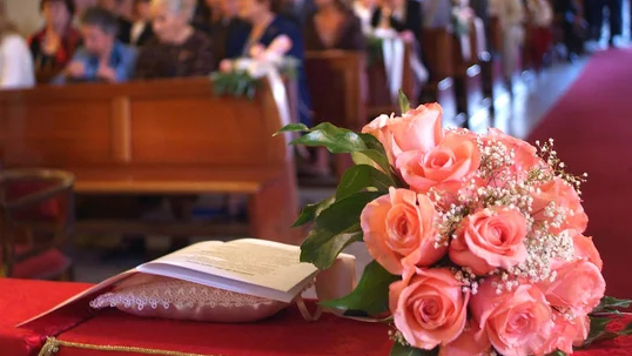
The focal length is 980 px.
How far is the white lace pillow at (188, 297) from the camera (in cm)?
147.8
